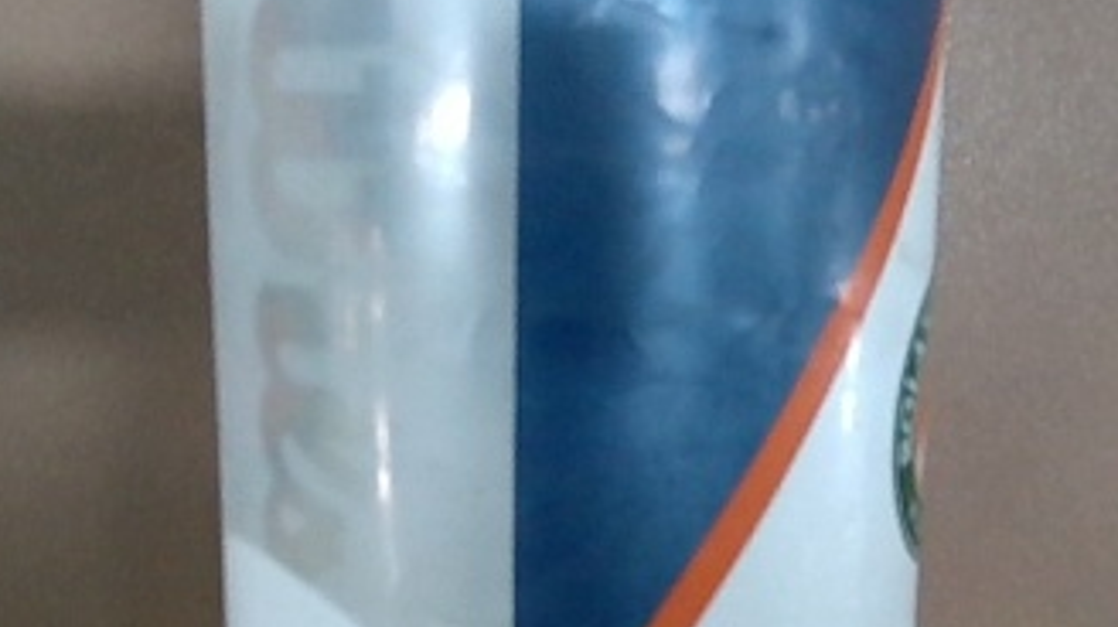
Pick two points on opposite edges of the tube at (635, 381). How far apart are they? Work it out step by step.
Real span ≈ 6.4 cm
Edge pixels: (219, 381), (918, 381)
Span in pixels = 918 - 219 = 699 px
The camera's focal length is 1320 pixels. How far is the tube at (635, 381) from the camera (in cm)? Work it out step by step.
Depth = focal length · real span / span in pixels = 1320 · 6.4 / 699 = 12.1 cm
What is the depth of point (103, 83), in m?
0.16
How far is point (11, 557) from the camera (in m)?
0.17
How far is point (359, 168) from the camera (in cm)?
10.5
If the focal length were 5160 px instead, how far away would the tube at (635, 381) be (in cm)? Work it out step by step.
Depth = focal length · real span / span in pixels = 5160 · 6.4 / 699 = 47.2 cm
